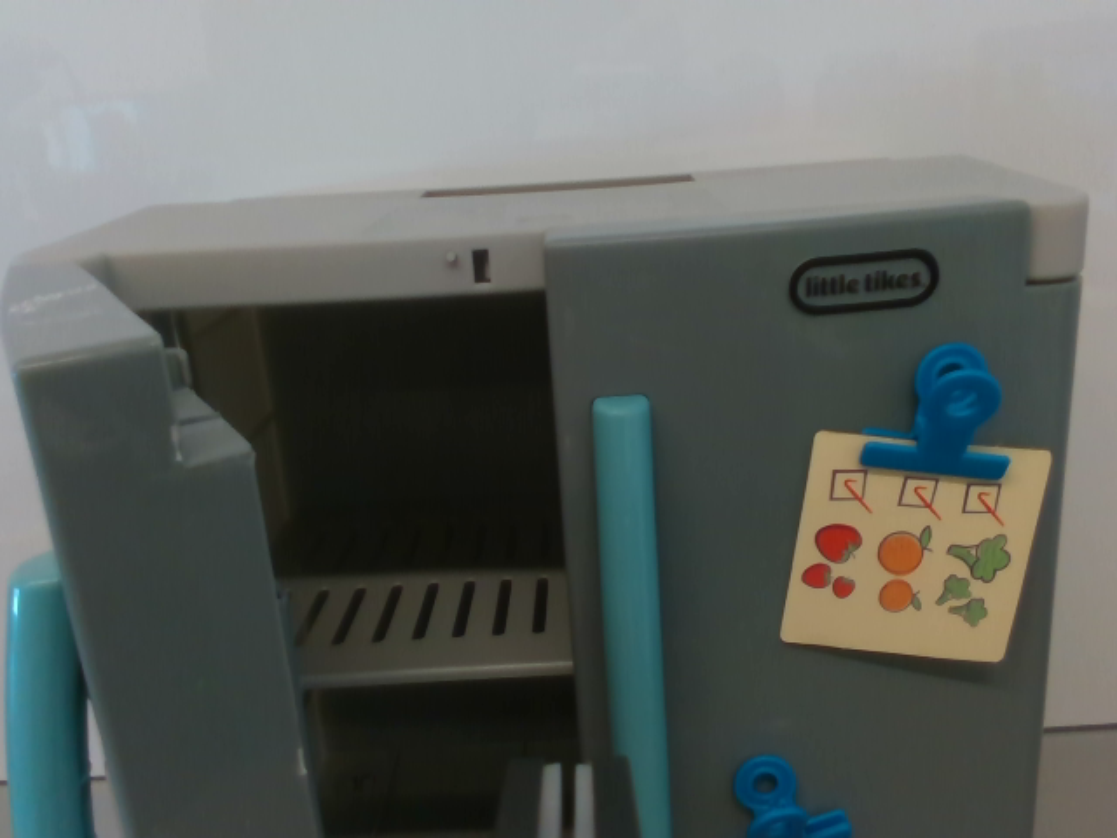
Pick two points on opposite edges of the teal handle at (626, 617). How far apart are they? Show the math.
Physical span ≈ 1.7 cm
Edge pixels: (604, 618), (658, 616)
Span in the image = √((658 - 604)² + (618 - 616)²) = 54 px
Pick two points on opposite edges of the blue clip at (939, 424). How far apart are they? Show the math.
Physical span ≈ 3.9 cm
Edge pixels: (934, 472), (948, 343)
Span in the image = √((948 - 934)² + (472 - 343)²) = 130 px
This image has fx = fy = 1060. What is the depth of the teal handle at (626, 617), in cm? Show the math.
Depth = focal length × physical span / span in the image = 1060 × 1.7 / 54 = 33.4 cm
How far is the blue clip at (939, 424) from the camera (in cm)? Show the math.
Depth = focal length × physical span / span in the image = 1060 × 3.9 / 130 = 31.8 cm
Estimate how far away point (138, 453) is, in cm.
23.2
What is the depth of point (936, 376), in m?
0.318
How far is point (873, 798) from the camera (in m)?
0.369
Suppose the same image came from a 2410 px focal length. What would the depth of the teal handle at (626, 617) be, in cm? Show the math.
Depth = focal length × physical span / span in the image = 2410 × 1.7 / 54 = 75.9 cm
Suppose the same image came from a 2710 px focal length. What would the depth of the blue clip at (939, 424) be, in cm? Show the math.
Depth = focal length × physical span / span in the image = 2710 × 3.9 / 130 = 81.3 cm
